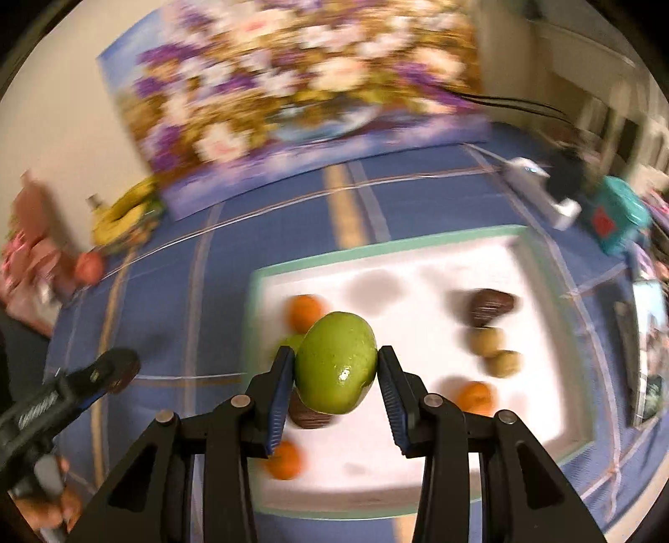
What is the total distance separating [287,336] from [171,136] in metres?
0.358

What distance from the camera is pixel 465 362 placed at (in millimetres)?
188

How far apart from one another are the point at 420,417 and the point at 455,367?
0.452 ft

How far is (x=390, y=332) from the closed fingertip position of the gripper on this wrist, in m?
0.101

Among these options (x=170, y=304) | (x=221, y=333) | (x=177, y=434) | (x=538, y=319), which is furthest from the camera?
(x=170, y=304)

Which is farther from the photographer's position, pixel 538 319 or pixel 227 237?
pixel 227 237

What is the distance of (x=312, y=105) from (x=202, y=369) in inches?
14.45

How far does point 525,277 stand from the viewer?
0.209m

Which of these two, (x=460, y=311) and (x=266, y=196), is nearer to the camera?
(x=460, y=311)

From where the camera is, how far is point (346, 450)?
6.84 inches

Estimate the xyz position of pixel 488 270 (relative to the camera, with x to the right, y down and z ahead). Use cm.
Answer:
(15.6, -1.6, 22.4)

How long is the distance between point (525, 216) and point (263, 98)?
386 millimetres

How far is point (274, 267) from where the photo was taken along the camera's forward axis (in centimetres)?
24.8

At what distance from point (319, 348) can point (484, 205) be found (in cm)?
28.2

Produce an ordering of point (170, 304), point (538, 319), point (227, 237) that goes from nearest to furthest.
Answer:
point (538, 319)
point (170, 304)
point (227, 237)

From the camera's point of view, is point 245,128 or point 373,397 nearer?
point 373,397

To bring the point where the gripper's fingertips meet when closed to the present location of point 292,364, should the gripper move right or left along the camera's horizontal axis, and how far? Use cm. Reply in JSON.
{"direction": "left", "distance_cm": 2.0}

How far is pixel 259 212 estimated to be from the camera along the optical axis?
0.345 m

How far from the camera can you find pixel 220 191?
378 mm

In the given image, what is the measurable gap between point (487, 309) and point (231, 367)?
9.49 inches

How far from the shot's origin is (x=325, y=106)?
299mm

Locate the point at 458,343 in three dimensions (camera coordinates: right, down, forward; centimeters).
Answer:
(10.7, 4.9, 19.7)

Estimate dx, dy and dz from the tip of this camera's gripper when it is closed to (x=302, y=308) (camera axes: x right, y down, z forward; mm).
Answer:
(-26, -18, 84)

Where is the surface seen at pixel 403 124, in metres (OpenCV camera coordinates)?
(0.107, -0.246, 0.322)

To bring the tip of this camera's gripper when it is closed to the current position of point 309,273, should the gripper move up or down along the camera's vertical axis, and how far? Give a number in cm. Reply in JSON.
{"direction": "up", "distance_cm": 4.9}

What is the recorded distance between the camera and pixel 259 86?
0.872ft

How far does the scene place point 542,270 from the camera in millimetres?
187
